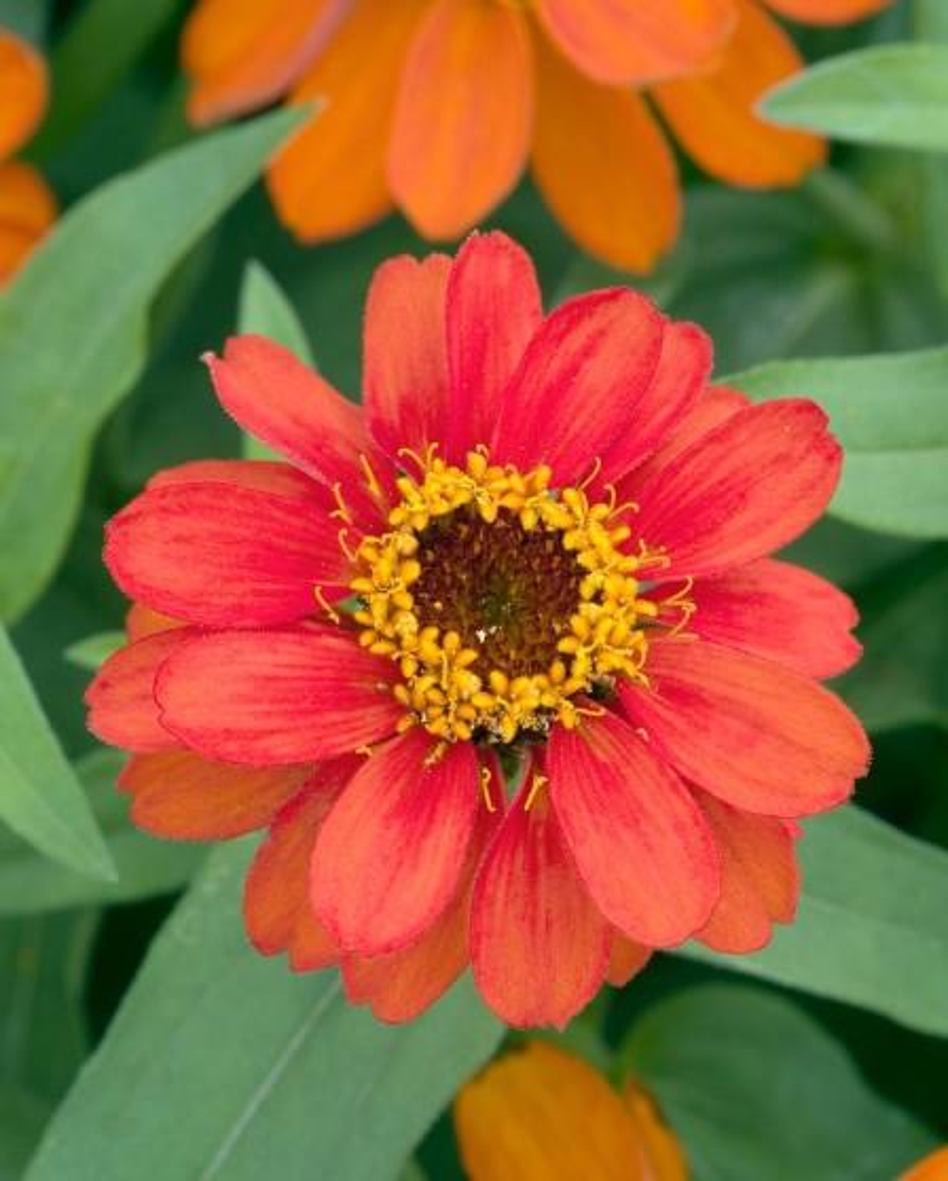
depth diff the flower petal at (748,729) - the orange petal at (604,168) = -9.0 centimeters
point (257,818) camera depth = 22.5 centimeters
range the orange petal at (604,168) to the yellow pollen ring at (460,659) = 9.5 centimeters
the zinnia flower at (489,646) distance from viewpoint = 22.7 centimeters
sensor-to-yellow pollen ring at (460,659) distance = 22.4 centimeters
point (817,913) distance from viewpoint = 25.2 centimeters
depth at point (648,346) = 21.9 centimeters
